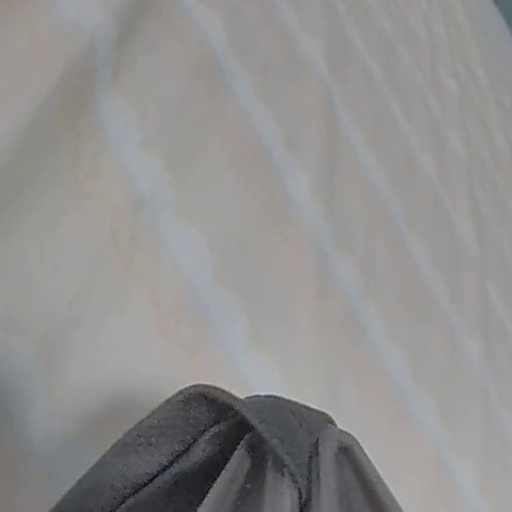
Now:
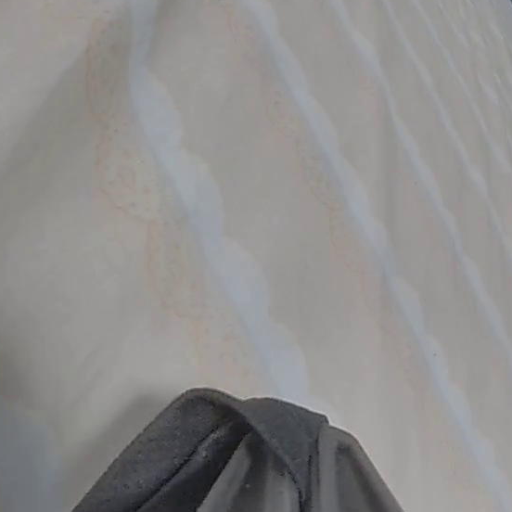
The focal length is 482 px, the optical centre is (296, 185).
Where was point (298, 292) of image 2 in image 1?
[239, 261]
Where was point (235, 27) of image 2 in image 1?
[187, 44]
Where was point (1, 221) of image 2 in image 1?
[3, 209]
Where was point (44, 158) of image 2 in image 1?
[33, 161]
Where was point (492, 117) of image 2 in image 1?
[449, 104]
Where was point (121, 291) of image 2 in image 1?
[93, 258]
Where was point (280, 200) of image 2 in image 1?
[225, 187]
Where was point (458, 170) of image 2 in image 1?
[406, 155]
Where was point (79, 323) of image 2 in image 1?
[62, 281]
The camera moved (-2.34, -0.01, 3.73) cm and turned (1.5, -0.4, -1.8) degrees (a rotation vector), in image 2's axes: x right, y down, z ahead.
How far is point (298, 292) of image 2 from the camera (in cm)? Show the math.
In image 1: (239, 261)
Lens distortion: small
Without the rotation = (239, 261) rotated by (-1.5, 0.4, 1.8) degrees = (240, 272)
Parallax in x = 240 − 298 = -58 px
Pixels from centre = 240 − 296 = -56 px
Depth = (focal length × move right − pixels from centre × move ahead) / parallax = (482 × (-2.34) − (-56) × 3.73) / (-58) = (-1127.88 − (-208.88)) / (-58) = -919 / (-58) = 15.8 cm
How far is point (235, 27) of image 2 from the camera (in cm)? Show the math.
In image 1: (187, 44)
Lens distortion: too large to triangulate
Estimated depth ≈ 18.2 cm
